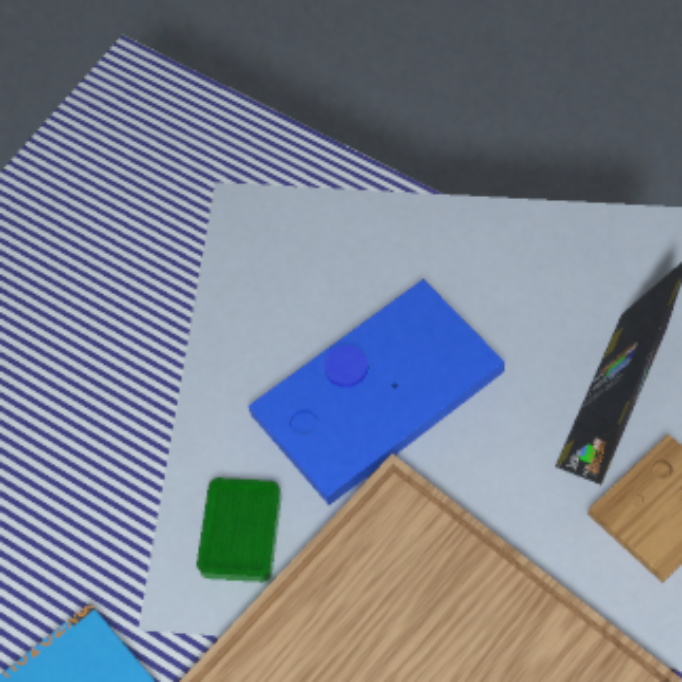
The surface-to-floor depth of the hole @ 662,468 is 7 millimetres.
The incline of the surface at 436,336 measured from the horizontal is 0°.
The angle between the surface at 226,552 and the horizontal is 0°.
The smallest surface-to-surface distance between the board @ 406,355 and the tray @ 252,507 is 20 millimetres.
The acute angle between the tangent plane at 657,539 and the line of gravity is 90°.
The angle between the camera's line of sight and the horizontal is 61°.
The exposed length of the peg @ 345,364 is 6 millimetres.
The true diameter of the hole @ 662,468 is 14 millimetres.
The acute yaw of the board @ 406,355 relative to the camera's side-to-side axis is 38°.
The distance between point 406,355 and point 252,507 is 158 millimetres.
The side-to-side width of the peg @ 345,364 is 32 millimetres.
